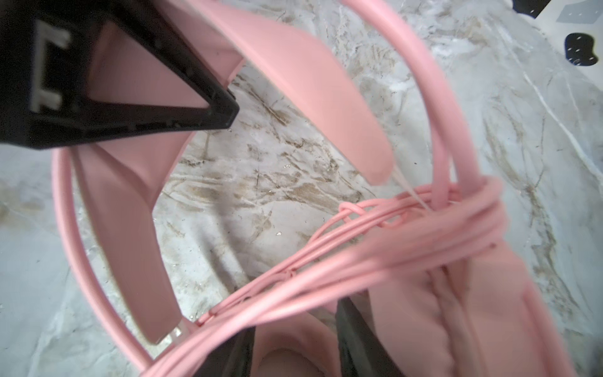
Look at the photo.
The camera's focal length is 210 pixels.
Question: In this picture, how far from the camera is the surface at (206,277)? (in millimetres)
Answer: I'd estimate 169 mm.

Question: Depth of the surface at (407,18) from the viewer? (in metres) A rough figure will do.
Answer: Roughly 0.27 m.

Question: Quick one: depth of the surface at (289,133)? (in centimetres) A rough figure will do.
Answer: 21 cm from the camera.

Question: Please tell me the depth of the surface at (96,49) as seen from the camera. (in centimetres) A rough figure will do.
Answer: The depth is 7 cm.

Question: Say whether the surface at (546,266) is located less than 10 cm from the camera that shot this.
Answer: no

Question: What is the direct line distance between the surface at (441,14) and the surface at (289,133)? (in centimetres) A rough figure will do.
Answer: I'd say 27 cm.

